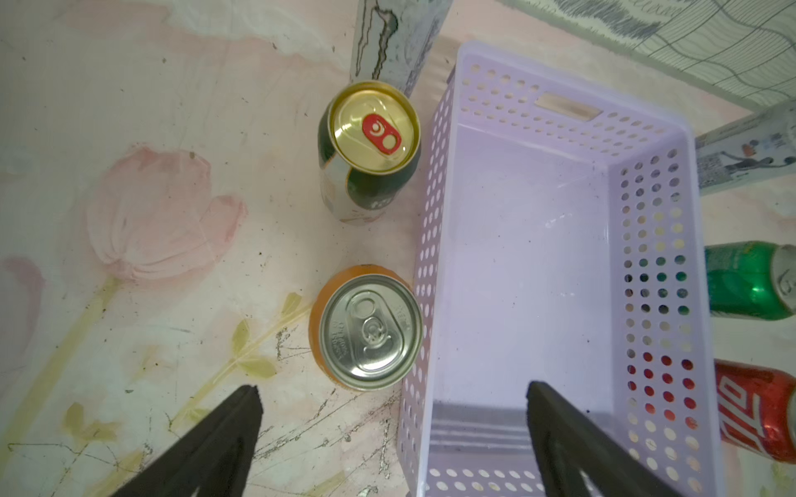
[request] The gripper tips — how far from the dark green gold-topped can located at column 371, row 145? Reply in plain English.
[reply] 12.2 cm in a straight line.
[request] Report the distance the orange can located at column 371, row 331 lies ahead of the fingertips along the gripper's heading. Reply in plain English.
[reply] Still 4.8 cm.
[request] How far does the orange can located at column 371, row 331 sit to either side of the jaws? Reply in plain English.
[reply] Around 1.1 cm left.
